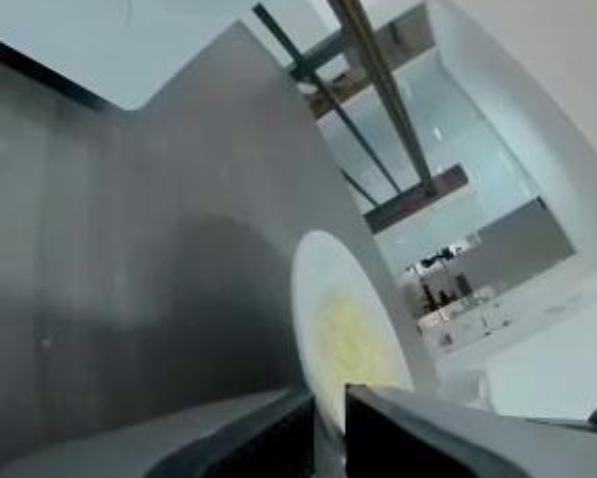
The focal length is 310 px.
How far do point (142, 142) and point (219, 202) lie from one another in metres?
0.064

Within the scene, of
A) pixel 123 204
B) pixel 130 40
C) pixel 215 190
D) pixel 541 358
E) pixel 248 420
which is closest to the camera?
pixel 248 420

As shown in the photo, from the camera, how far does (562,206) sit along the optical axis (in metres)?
2.897

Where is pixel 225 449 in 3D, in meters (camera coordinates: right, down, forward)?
(-0.018, 0.049, 0.065)

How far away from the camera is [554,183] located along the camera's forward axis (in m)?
2.894

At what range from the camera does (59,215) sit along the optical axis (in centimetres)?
11.0

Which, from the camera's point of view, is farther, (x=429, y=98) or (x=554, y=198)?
(x=429, y=98)

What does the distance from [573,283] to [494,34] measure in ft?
8.695

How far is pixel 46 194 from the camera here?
10.8cm

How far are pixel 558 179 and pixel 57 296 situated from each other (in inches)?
158.32

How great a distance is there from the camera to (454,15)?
2.605 meters

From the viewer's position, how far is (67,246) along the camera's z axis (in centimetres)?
10.8

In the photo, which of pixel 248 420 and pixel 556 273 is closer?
pixel 248 420

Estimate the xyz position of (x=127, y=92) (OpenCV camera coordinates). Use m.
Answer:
(-0.082, -0.069, 0.134)

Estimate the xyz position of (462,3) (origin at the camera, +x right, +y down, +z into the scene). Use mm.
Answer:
(1535, -2290, 2351)

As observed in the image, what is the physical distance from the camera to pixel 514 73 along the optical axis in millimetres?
2277

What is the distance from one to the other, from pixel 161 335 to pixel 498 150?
467.4 cm

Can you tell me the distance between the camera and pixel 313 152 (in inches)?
21.47

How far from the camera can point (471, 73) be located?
134.78 inches

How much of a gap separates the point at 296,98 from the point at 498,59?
2.916 metres

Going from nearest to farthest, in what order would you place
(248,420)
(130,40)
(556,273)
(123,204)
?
(248,420)
(130,40)
(123,204)
(556,273)

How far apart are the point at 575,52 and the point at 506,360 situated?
250.4cm

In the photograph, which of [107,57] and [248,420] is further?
[107,57]
